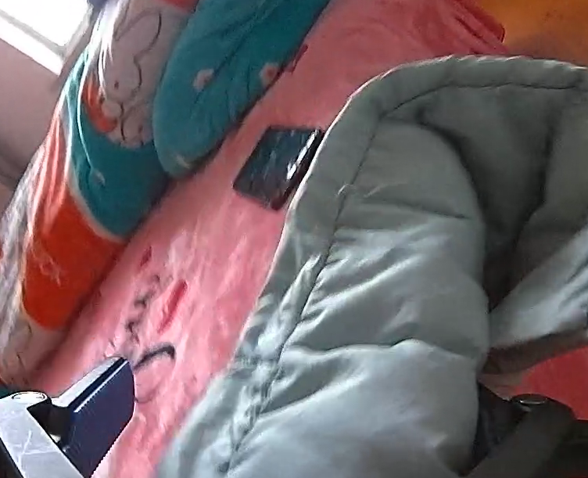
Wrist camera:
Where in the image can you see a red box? red box not found
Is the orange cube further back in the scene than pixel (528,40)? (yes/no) not in frame
